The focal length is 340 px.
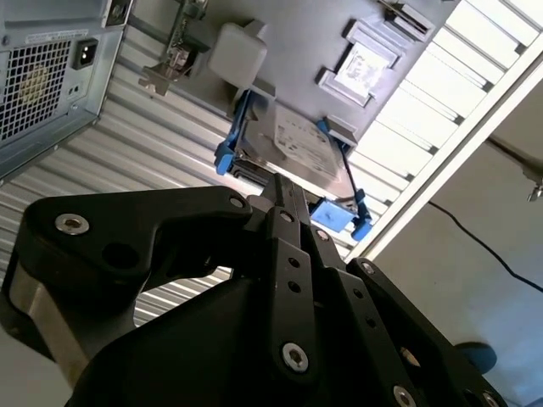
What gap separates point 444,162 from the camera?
38.5cm

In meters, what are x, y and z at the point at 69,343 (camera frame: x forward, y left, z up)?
(0.062, 0.037, -0.026)

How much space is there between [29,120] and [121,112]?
0.109 metres

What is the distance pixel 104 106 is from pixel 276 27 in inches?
7.69

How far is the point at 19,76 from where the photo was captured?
0.726 ft

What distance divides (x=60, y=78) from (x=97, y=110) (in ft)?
0.233

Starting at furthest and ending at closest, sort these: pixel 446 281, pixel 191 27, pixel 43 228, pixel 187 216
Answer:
1. pixel 446 281
2. pixel 191 27
3. pixel 187 216
4. pixel 43 228

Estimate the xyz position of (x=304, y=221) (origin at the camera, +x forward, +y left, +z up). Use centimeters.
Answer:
(12.5, -1.2, -0.7)

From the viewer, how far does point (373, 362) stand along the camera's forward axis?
6.8cm

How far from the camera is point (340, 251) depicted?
0.452m

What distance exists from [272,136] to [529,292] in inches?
73.70

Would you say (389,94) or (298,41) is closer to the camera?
(298,41)

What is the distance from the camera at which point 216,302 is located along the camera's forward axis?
0.249ft

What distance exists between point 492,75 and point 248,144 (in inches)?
10.77

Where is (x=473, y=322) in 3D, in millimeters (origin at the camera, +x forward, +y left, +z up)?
(1721, -1052, -622)

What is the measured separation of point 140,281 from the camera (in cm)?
6.8

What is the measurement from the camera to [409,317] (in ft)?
0.317

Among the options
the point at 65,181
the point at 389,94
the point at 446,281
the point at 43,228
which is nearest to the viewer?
the point at 43,228

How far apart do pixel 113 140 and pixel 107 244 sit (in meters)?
0.343

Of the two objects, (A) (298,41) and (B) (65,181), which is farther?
(B) (65,181)

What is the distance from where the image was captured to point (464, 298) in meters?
1.625

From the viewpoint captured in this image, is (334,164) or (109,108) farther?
(109,108)

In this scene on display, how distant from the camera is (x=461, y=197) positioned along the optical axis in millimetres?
1317
